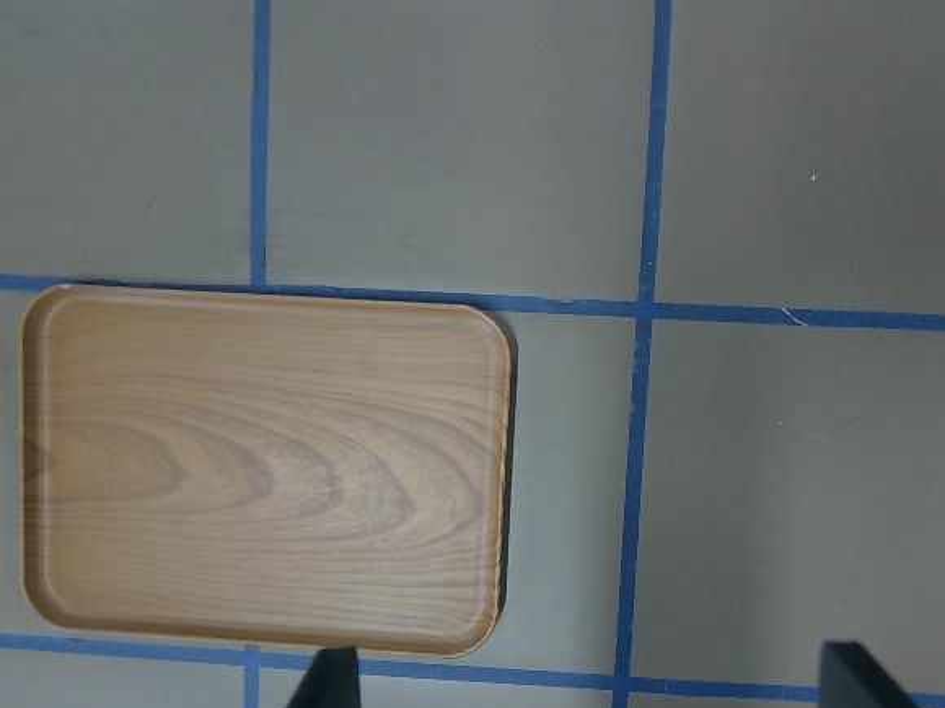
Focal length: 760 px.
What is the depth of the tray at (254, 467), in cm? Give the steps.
True span: about 31.3 cm
Edge pixels: (24, 456), (504, 482)
Span in pixels = sqrt((504 - 24)^2 + (482 - 456)^2) = 481 px
Depth = focal length * true span / span in pixels = 760 * 31.3 / 481 = 49.5 cm
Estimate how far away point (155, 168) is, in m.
0.48
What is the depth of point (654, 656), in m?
0.49
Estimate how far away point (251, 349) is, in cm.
48.2
